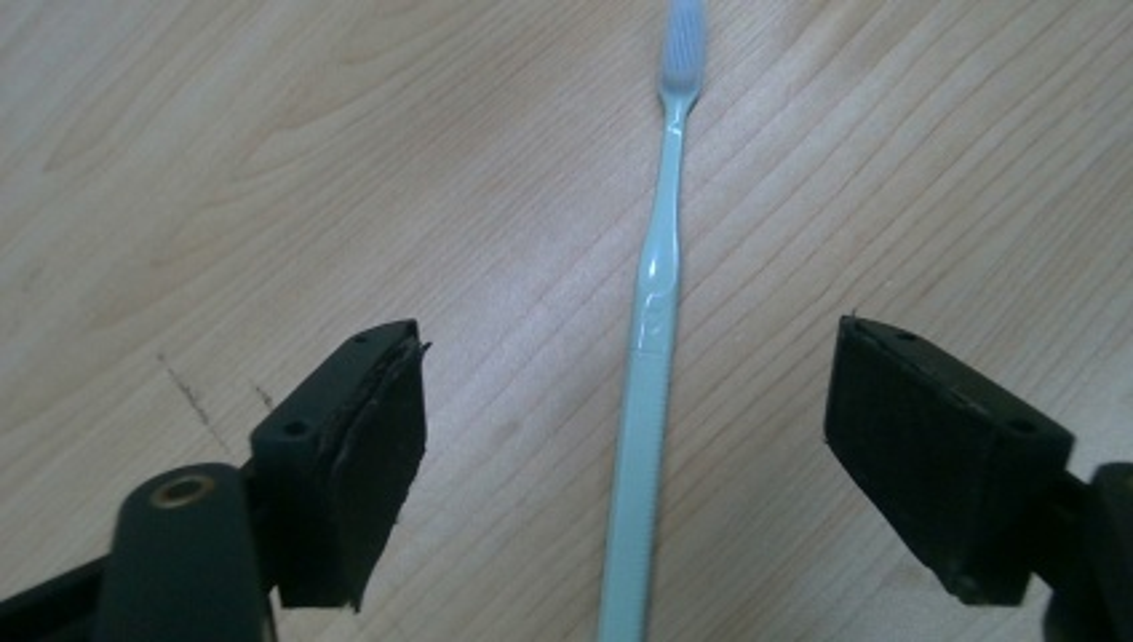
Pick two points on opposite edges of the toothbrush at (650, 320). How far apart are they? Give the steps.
True size ≈ 1.2 cm
Edges: (632, 319), (674, 323)
Size in pixels = √((674 - 632)² + (323 - 319)²) = 42 px
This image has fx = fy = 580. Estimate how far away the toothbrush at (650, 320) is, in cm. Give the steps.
Distance = focal length · true size / size in pixels = 580 · 1.2 / 42 = 16.6 cm
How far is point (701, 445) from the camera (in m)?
0.165
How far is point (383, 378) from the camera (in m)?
0.081
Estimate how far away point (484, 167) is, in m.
0.179
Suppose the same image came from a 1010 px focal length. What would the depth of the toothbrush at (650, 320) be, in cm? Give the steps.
Distance = focal length · true size / size in pixels = 1010 · 1.2 / 42 = 28.9 cm
